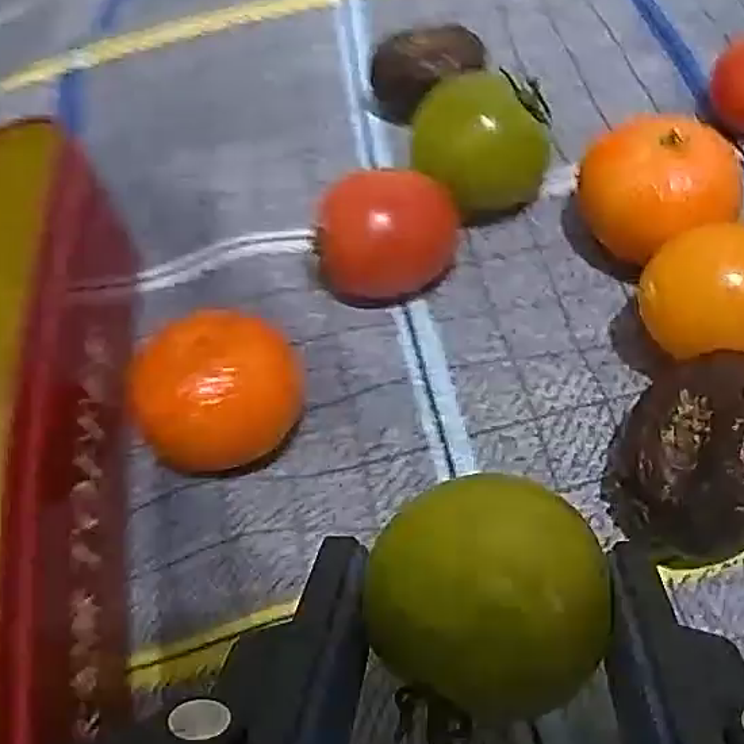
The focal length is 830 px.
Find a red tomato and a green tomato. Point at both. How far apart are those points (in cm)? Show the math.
Red tomato: at (383, 233), depth ≈ 19.1 cm
Green tomato: at (480, 135), depth ≈ 20.1 cm
Gap in the image plane ≈ 3.4 cm
Depth gap = 20.1 - 19.1 = 1.0 cm
Straight-line distance = √(gap in the image plane² + depth gap²) = √(3.4² + 1.0²) = 3.5 cm
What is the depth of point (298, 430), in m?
0.19
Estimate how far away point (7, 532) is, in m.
0.13
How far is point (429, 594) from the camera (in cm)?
10.3
